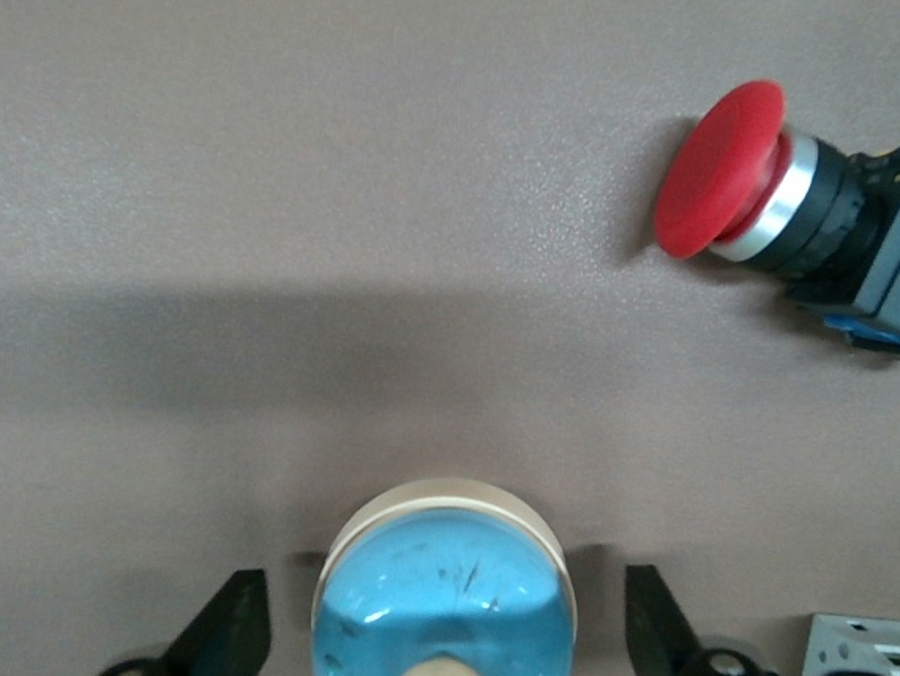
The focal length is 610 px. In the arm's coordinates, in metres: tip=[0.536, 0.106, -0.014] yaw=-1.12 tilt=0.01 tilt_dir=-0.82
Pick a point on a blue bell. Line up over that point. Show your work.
Blue bell: pixel (447, 604)
Going straight down, the gripper lands at: (446, 578)
Error right in the image ≈ 0.002 m
Error up in the image ≈ 0.014 m (as if seen from straight overhead; perspective puts the point's pixel below the landing spot)
Image right, in the arm's axes = (cos(yaw), sin(yaw)) = (cos(-1.12), sin(-1.12)) = (0.436, -0.900)
Image up, in the arm's axes = (-sin(yaw), cos(yaw)) = (0.900, 0.436)
Move = error right × image right + error up × image up = 0.002 × (0.436, -0.900) + 0.014 × (0.900, 0.436) = (0.013, 0.004) m
Goal = tip + move = (0.536, 0.106) + (0.013, 0.004) = (0.549, 0.110) m
Length of the move = √(0.013² + 0.004²) = 0.014 m
Lined up already (within 0.02 m)? 0.014 < 0.02, so yes
